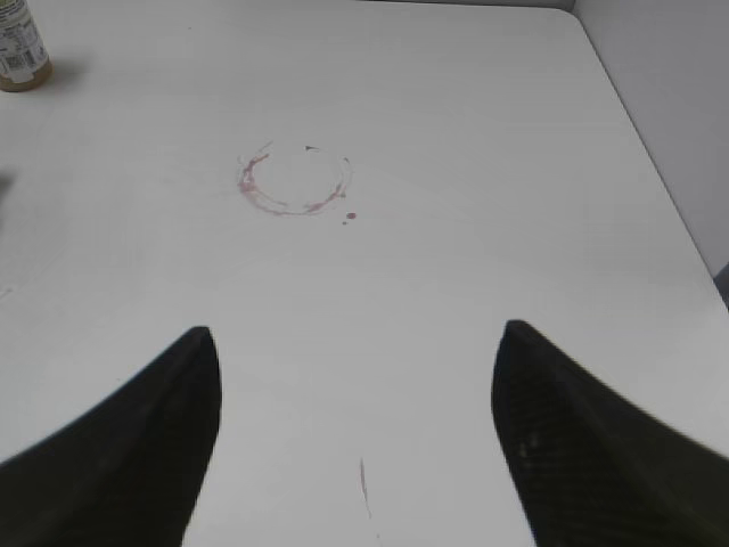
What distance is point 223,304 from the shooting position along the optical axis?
37.2 cm

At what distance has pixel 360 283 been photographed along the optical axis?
1.285 feet

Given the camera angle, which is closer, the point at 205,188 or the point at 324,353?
the point at 324,353

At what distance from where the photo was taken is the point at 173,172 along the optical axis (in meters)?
0.445

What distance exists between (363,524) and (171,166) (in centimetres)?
30.3

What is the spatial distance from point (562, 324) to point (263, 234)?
22.1 centimetres

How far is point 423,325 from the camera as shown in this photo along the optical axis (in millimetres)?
374

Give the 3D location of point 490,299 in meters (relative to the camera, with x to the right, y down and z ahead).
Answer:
(0.086, 0.033, 0.391)

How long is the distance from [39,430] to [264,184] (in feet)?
0.739

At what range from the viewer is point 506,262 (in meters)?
0.412

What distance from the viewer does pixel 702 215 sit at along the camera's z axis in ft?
1.431

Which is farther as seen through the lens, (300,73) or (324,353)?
(300,73)

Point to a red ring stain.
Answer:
(295, 181)

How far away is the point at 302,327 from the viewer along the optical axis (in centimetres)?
36.7

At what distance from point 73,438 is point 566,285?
0.374 meters

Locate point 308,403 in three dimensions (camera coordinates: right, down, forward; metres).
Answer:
(-0.035, 0.091, 0.335)

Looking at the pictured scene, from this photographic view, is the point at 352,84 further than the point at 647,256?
Yes

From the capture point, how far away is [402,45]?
583 mm
